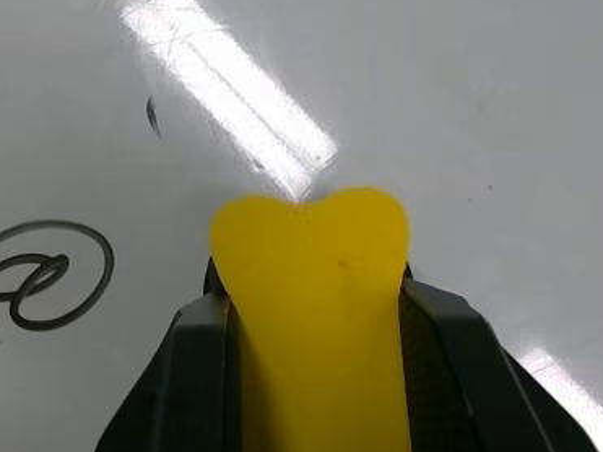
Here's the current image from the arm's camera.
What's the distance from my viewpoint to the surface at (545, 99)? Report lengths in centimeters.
12.9

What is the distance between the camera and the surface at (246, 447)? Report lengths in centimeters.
8.5

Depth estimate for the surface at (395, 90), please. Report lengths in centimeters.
12.9

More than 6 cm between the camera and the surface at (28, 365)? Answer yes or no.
yes

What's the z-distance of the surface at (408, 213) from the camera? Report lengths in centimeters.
12.4

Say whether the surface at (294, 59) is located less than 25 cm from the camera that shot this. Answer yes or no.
yes

